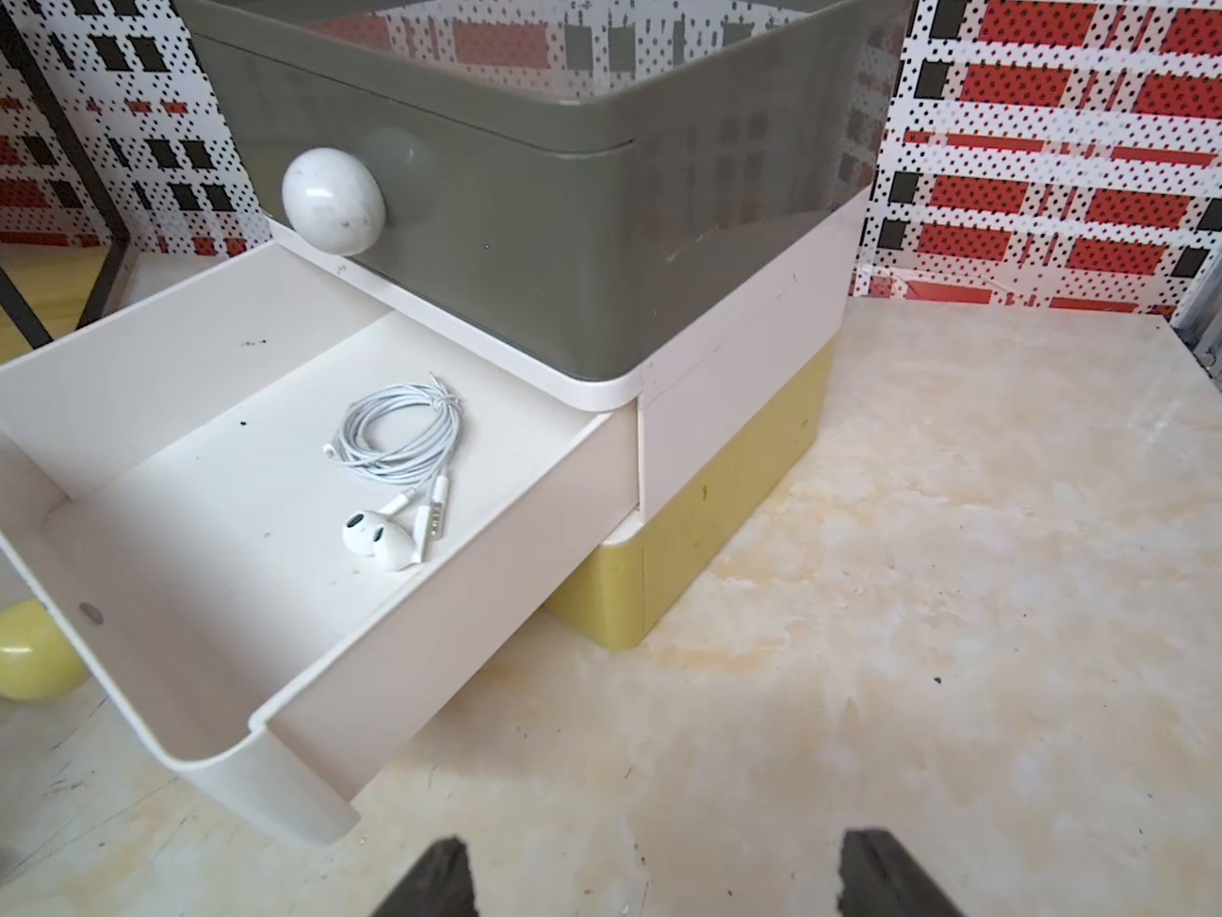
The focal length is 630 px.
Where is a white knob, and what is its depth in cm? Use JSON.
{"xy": [330, 193], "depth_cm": 19.4}
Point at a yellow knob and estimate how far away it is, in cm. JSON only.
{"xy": [28, 664], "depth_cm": 18.4}
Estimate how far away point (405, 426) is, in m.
0.29
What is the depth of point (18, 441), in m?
0.24
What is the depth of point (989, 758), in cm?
27.8
